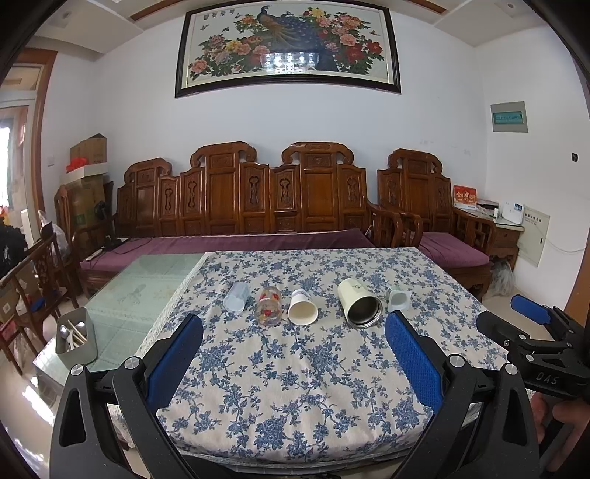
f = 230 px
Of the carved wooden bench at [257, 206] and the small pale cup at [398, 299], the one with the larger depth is the carved wooden bench.
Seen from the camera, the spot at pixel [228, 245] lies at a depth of 1.392 m.
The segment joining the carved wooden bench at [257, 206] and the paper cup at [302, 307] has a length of 1.197 m.
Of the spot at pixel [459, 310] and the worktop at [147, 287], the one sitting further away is the worktop at [147, 287].
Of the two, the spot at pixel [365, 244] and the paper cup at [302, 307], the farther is the spot at pixel [365, 244].
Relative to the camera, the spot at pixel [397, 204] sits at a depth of 1.607 m.
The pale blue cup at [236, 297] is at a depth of 0.571 m.
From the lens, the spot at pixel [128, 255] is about 1.228 m away.
